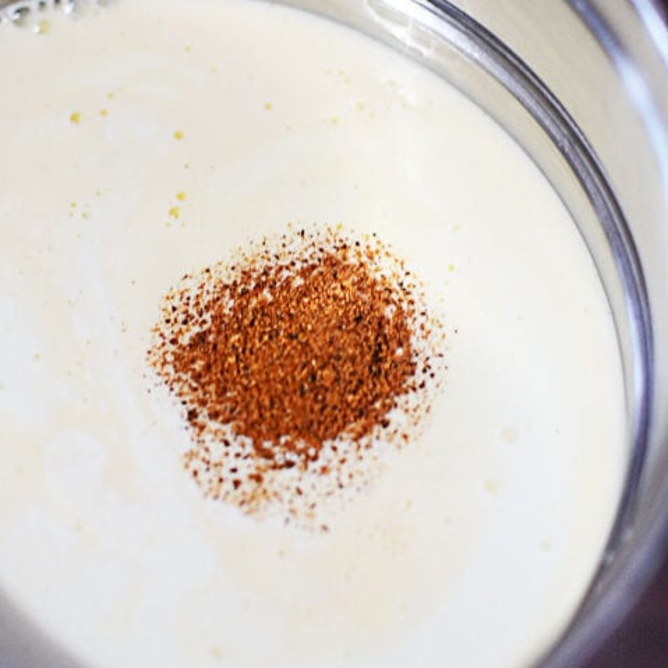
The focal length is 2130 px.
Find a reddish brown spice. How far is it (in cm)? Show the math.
Location: (296, 364)
Edges: (190, 452), (407, 272)
Apparent size = sqrt((407 - 190)^2 + (452 - 272)^2) = 282 px
Actual size: about 4.6 cm
Distance = focal length * actual size / apparent size = 2130 * 4.6 / 282 = 34.7 cm
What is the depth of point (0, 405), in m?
0.353
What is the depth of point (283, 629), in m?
0.334
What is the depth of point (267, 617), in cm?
33.5
